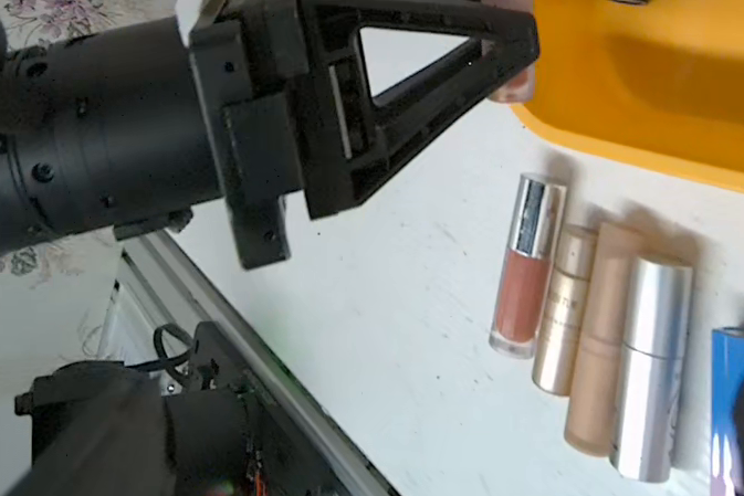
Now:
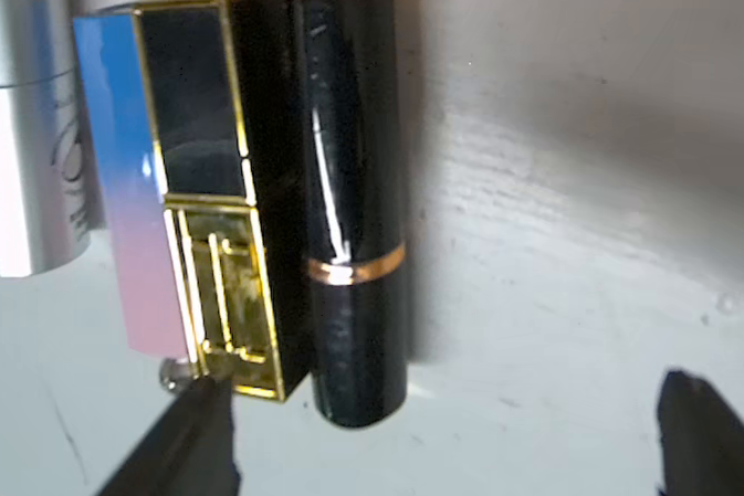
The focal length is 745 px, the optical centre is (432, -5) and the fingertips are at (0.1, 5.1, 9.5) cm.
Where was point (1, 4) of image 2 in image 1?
[661, 307]
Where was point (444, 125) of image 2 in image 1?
out of view
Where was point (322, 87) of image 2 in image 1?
out of view
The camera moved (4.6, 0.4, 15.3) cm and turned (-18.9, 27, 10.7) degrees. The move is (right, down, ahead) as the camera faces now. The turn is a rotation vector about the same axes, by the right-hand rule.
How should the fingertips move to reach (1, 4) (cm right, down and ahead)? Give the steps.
Same point in image 1: (661, 307)
Lens distortion: small
Corrected for the turn = (661, 307) rotated by (18.9, -27, -10.7) degrees = (324, 25)
Shift in x = 324 - 1 = 323 px
Pixels from centre = 324 - 432 = -108 px
Depth = (focal length × move right - pixels from centre × move ahead) / shift = (745 × 4.6 - (-108) × 15.3) / 323 = (3427 - (-1652.4)) / 323 = 5079.4 / 323 = 15.7 cm
Right of the camera = (x - centre x) × depth / focal length = (1 - 432) × 15.7 / 745 = -9.1 cm
Down from the camera = (y - centre y) × depth / focal length = (4 - (-5)) × 15.7 / 745 = 0.2 cm
Offset = (right, down, depth) - fingertips = (-9.1, 0.2, 15.7) - (0.1, 5.1, 9.5) = (-9.2, -4.9, 6.2) cm
Between the fingers? no
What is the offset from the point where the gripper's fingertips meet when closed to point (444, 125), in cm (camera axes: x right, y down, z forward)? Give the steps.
Same point in image 1: out of view, so can't triangulate
Depth ≈ 14.5 cm
Right of the camera = (x - centre x) × depth / focal length = (444 - 432) × 14.5 / 745 = 0.2 cm
Down from the camera = (y - centre y) × depth / focal length = (125 - (-5)) × 14.5 / 745 = 2.5 cm
Offset = (right, down, depth) - fingertips = (0.2, 2.5, 14.5) - (0.1, 5.1, 9.5) = (0.1, -2.6, 5.0) cm
Between the fingers? no
